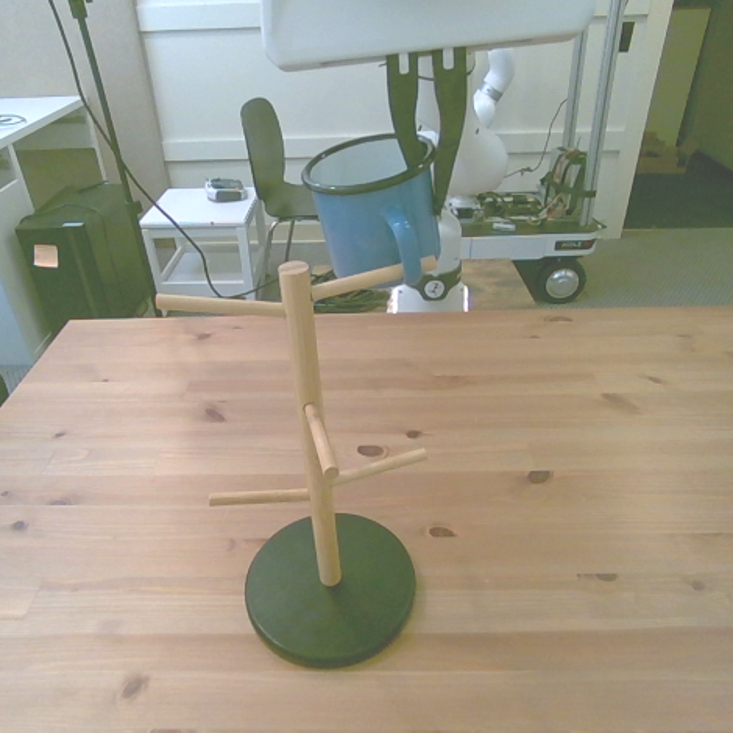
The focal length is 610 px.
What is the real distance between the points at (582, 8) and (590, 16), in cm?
0.7
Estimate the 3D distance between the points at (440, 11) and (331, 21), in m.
0.066
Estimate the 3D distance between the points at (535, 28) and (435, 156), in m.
0.091
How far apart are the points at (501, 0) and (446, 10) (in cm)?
3.2
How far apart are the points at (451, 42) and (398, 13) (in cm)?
3.6
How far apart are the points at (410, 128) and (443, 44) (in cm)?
5.1
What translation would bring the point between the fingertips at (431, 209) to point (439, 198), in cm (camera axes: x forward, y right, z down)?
-1.4, 0.3, -0.4
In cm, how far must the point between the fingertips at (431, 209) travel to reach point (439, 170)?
2.8
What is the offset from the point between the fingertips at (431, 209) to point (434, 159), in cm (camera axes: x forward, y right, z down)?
-2.1, -0.1, -2.7
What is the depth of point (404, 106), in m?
0.391
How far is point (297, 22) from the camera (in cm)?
37.6
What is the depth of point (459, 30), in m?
0.368
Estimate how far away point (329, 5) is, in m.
0.371
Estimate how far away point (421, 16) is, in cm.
36.8
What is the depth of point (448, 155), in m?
0.398
